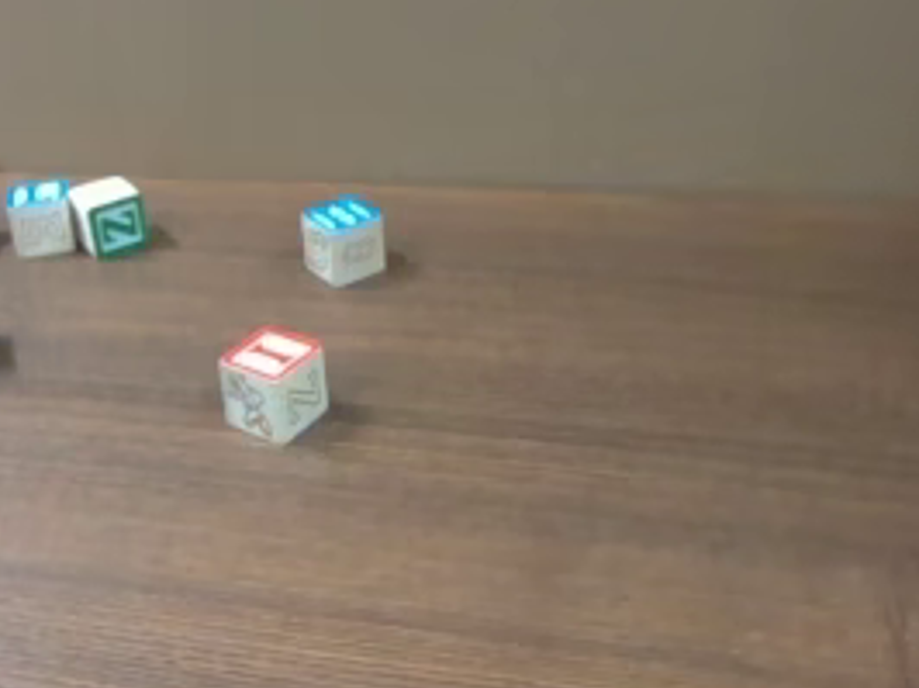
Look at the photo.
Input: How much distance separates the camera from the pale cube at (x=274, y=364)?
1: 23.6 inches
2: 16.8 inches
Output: 2
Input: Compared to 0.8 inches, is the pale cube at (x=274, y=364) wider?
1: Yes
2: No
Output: 1
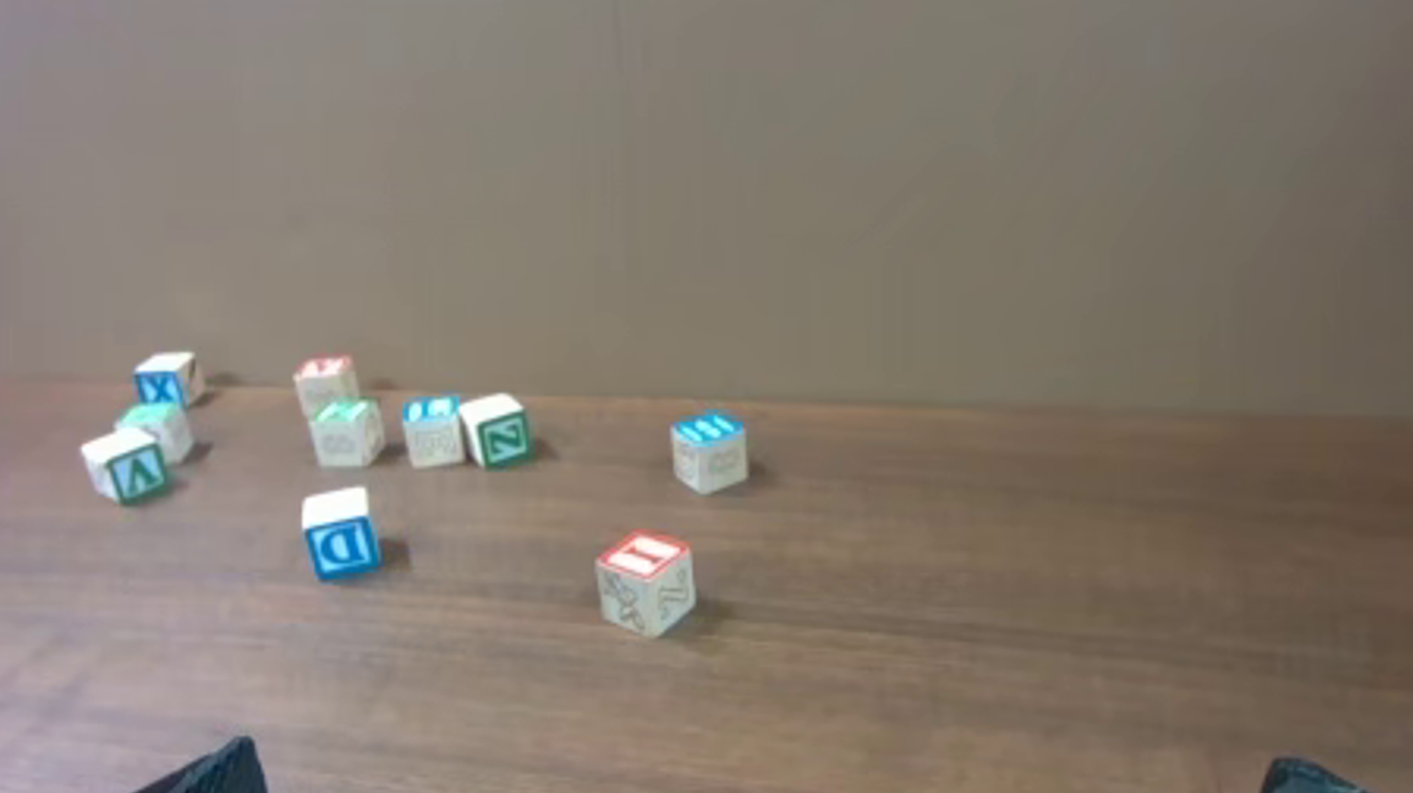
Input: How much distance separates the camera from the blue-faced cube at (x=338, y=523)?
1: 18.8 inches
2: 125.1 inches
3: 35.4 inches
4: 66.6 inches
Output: 1
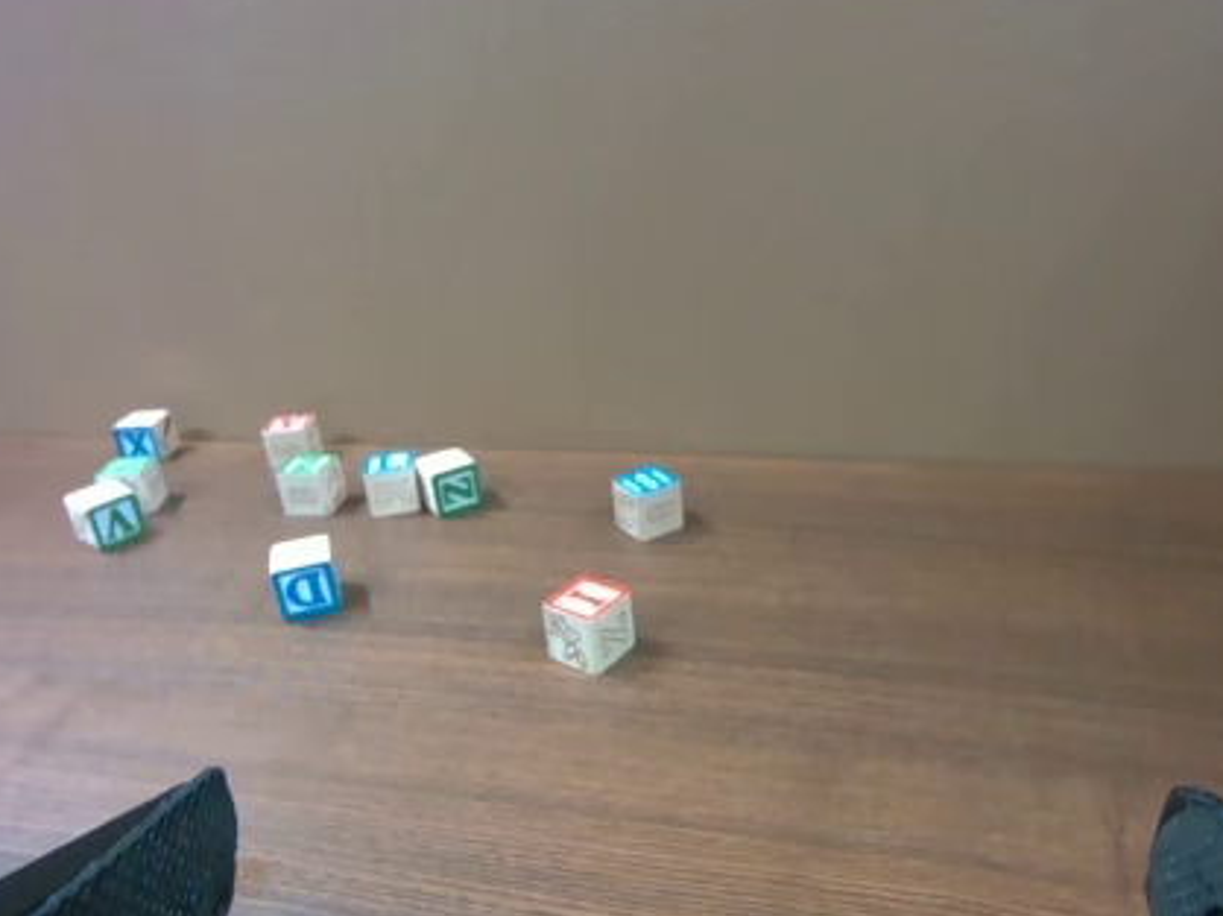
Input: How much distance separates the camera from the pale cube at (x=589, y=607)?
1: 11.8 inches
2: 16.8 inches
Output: 2
